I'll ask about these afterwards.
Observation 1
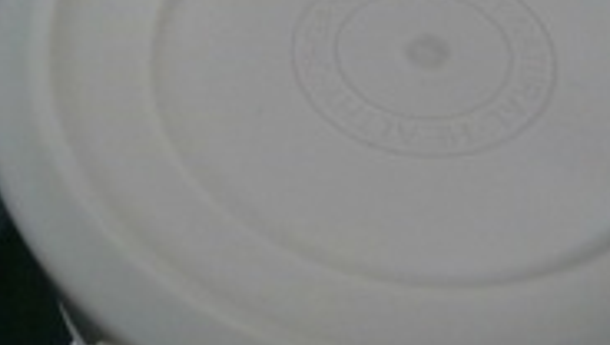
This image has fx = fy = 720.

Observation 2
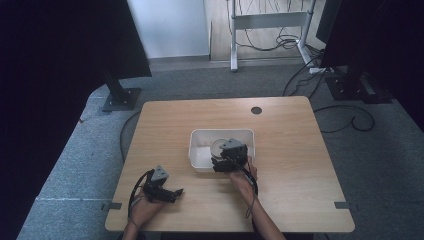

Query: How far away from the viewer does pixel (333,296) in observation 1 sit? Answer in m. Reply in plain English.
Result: Pixel (333,296) in observation 1 lies at roughly 0.060 m from the camera.
